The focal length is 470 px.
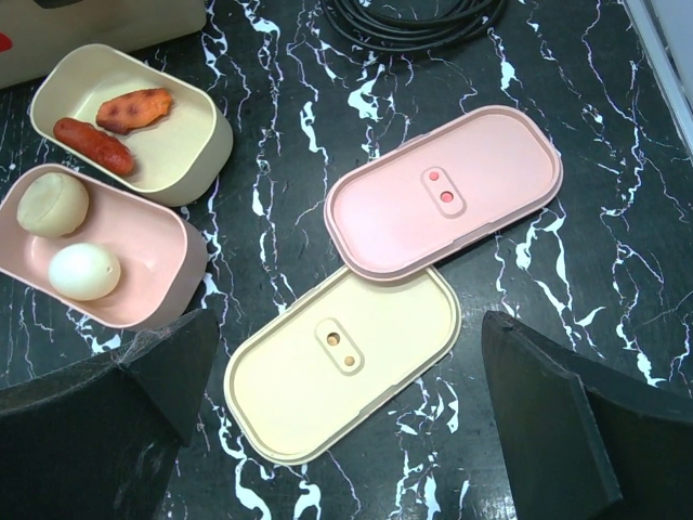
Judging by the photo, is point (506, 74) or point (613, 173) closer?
point (613, 173)

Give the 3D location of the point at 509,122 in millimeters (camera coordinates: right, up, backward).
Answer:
(134, 112, -378)

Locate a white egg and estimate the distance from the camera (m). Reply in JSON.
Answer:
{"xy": [83, 271], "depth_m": 0.378}

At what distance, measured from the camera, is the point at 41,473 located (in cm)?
7.2

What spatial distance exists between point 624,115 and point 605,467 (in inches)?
14.77

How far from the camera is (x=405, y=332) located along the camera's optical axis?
1.149 feet

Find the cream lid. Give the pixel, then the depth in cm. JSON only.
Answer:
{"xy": [387, 325], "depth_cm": 35.4}

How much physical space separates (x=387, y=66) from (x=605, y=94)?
0.612ft

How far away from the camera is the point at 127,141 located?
1.476 feet

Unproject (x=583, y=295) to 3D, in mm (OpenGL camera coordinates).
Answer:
(174, -26, -334)

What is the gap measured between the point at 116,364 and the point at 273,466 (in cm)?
28.7

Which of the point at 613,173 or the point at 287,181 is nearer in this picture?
the point at 613,173

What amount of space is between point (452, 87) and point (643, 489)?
39.1 cm

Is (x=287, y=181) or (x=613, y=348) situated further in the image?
(x=287, y=181)

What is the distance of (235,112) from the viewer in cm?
44.6

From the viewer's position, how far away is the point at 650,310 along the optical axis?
1.054 feet

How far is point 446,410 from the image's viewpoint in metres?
0.33

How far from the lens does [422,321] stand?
1.149 ft

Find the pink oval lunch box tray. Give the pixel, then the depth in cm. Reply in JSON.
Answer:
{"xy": [143, 233], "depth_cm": 42.3}

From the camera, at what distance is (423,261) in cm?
35.0

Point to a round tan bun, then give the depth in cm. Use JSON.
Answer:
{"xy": [51, 204], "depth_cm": 40.2}
